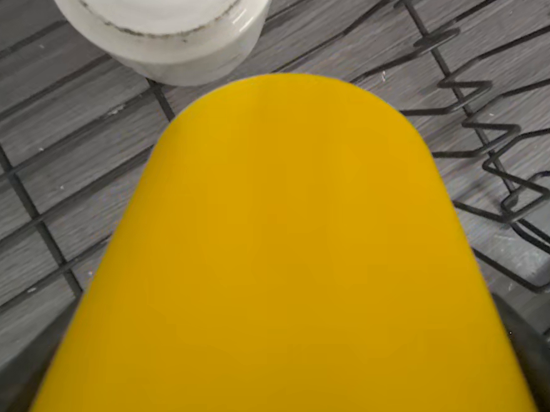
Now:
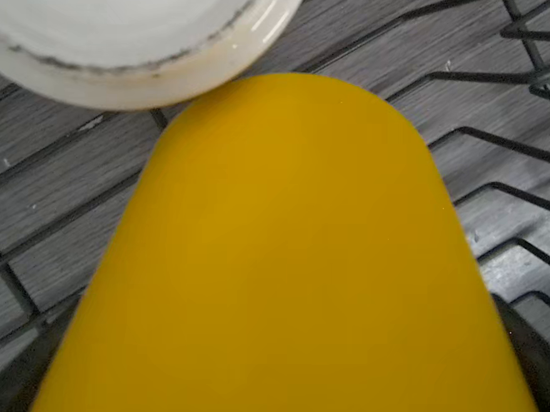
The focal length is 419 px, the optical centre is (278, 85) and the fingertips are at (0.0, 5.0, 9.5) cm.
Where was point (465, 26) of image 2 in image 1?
[392, 46]
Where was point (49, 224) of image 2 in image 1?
[73, 199]
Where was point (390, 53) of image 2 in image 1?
[340, 65]
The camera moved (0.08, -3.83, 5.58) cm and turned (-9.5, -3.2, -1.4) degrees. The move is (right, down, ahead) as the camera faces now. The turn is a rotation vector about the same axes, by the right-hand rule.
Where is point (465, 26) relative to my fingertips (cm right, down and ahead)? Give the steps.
In image 1: (392, 46)
Lens distortion: small
Corrected for the turn = (392, 46) rotated by (9.5, 3.2, 1.4) degrees = (423, -24)
Shift in y = -24 - 26 = -50 px
Pixels from centre = -24 - 85 = -109 px
Depth = (focal length * move down - pixels from centre * move ahead) / shift = (419 * (-3.83) - (-109) * 5.58) / (-50) = (-1604.77 - (-608.22)) / (-50) = -996.55 / (-50) = 19.9 cm
Right of the camera: about 8.8 cm
Down from the camera: about -2.6 cm
From the fingertips = (right, down, depth) - fingertips = (8.8, -2.6, 19.9) - (0.0, 5.0, 9.5) = (8.8, -7.6, 10.4) cm
If I closed now, would that point be between the fingertips? no
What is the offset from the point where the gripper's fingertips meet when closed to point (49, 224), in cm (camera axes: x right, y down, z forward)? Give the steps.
In image 1: (73, 199)
Lens distortion: small
Corrected for the turn = (73, 199) rotated by (9.5, 3.2, 1.4) degrees = (105, 121)
Shift in y = 121 - 224 = -103 px
Pixels from centre = 121 - 85 = 36 px
Depth = (focal length * move down - pixels from centre * move ahead) / shift = (419 * (-3.83) - 36 * 5.58) / (-103) = (-1604.77 - 200.88) / (-103) = -1805.65 / (-103) = 17.5 cm
Right of the camera: about -9.6 cm
Down from the camera: about 5.5 cm
From the fingertips = (right, down, depth) - fingertips = (-9.6, 5.5, 17.5) - (0.0, 5.0, 9.5) = (-9.6, 0.5, 8.0) cm
If I closed now, would that point be between the fingertips? no
